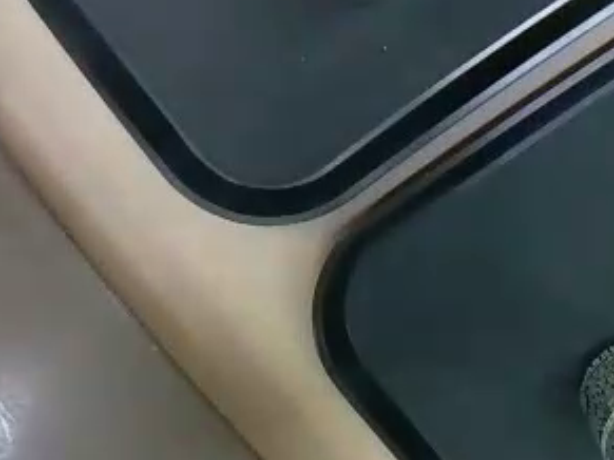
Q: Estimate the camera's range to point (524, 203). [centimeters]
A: 33.2
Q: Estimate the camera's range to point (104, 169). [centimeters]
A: 35.1
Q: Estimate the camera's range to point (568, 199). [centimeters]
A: 32.9
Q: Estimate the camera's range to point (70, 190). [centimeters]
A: 35.4
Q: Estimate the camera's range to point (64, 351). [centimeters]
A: 37.4
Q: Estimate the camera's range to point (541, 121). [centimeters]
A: 32.2
